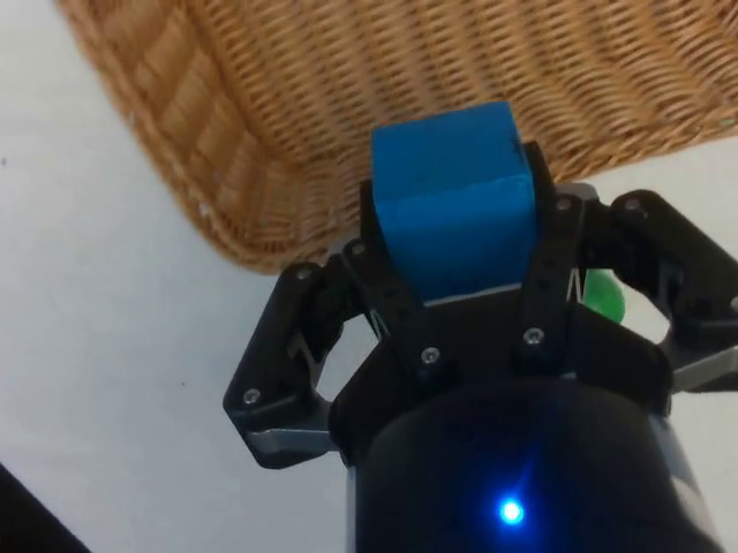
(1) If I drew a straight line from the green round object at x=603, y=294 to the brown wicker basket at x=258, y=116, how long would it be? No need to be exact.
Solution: 21 cm
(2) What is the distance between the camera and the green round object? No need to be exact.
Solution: 39 cm
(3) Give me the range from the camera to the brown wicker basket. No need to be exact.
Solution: 36 cm
